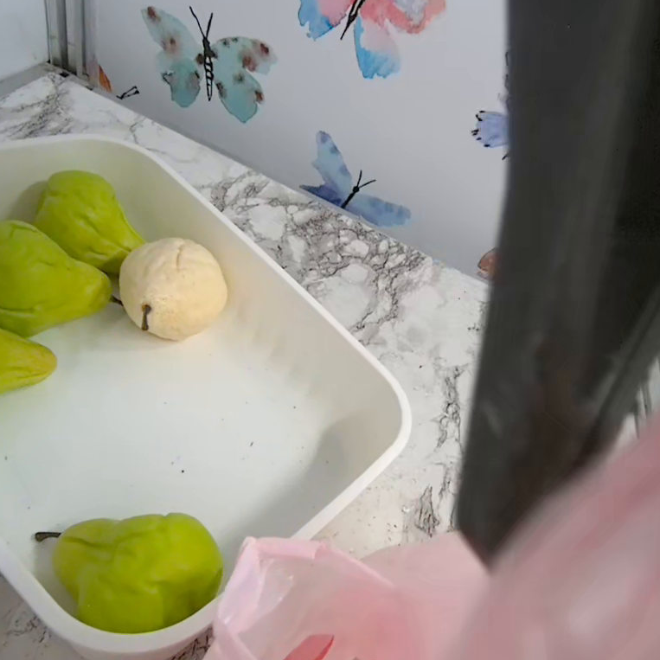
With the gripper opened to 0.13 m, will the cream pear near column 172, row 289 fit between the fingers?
Yes
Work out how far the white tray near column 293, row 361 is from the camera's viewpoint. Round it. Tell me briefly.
Approximately 0.45 m.
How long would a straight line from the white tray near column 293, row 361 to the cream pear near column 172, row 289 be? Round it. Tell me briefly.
roughly 0.10 m
